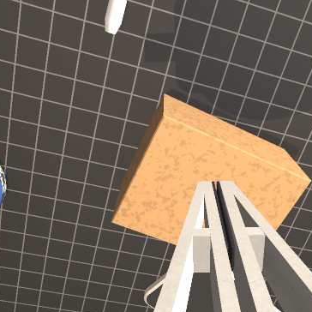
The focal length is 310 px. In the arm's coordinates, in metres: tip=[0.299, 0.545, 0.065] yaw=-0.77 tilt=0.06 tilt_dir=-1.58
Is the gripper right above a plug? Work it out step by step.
Plug: pixel (116, 5)
Where the gripper would land: (188, 93)
Gap right in the image ≈ -0.043 m
Gap up in the image ≈ 0.059 m
Image right, in the arm's axes = (cos(yaw), sin(yaw)) = (cos(-0.77), sin(-0.77)) = (0.718, -0.696)
Image up, in the arm's axes = (-sin(yaw), cos(yaw)) = (0.696, 0.718)
Move = gap right × image right + gap up × image up = -0.043 × (0.718, -0.696) + 0.059 × (0.696, 0.718) = (0.010, 0.072) m
New position = tip + move = (0.299, 0.545) + (0.010, 0.072) = (0.309, 0.617) m
Distance to move = √(0.010² + 0.072²) = 0.073 m
Lined up (within 0.02 m)? 0.073 ≥ 0.02, so no
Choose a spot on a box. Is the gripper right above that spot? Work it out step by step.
Box: pixel (200, 157)
Where the gripper would land: (188, 93)
Gap right in the image ≈ 0.004 m
Gap up in the image ≈ -0.026 m
Image right, in the arm's axes = (cos(yaw), sin(yaw)) = (cos(-0.77), sin(-0.77)) = (0.718, -0.696)
Image up, in the arm's axes = (-sin(yaw), cos(yaw)) = (0.696, 0.718)
Move = gap right × image right + gap up × image up = 0.004 × (0.718, -0.696) + (-0.026) × (0.696, 0.718) = (-0.015, -0.021) m
New position = tip + move = (0.299, 0.545) + (-0.015, -0.021) = (0.284, 0.524) m
Distance to move = √((-0.015)² + (-0.021)²) = 0.026 m
Lined up (within 0.02 m)? 0.026 ≥ 0.02, so no
